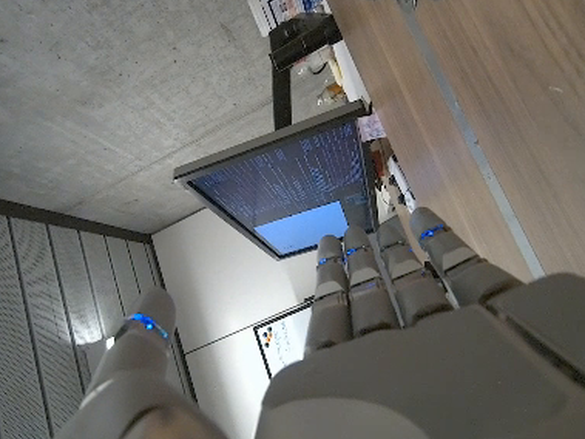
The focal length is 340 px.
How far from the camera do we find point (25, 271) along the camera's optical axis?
1.573m

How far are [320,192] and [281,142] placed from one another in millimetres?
229

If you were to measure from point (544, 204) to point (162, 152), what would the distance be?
179.8cm

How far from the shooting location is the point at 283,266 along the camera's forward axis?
7.707ft

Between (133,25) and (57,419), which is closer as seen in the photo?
(133,25)

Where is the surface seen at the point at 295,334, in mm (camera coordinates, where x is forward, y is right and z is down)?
(1966, 18, 623)

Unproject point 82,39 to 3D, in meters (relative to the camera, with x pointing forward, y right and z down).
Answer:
(1.114, -0.658, -0.515)

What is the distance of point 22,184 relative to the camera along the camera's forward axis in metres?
1.593

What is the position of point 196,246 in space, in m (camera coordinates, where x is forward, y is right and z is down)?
(2.525, -0.708, 0.190)

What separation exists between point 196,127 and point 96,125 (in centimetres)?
43.7

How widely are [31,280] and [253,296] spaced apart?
123.7 cm

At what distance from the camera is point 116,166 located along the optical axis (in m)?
1.735

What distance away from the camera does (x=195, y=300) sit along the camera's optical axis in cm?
242.7

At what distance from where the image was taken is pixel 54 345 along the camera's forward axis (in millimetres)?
1542

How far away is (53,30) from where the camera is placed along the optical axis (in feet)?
3.458

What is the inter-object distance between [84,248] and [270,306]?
1.174 m

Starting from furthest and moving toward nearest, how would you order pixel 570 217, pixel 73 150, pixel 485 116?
pixel 73 150 > pixel 485 116 > pixel 570 217

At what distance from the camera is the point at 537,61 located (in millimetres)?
167

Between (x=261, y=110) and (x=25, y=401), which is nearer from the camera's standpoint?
(x=25, y=401)

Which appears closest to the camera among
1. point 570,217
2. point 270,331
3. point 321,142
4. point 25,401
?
point 570,217

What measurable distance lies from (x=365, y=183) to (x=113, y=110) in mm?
1120

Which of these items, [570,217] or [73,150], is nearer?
[570,217]

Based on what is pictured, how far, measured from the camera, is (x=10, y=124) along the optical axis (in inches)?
50.61
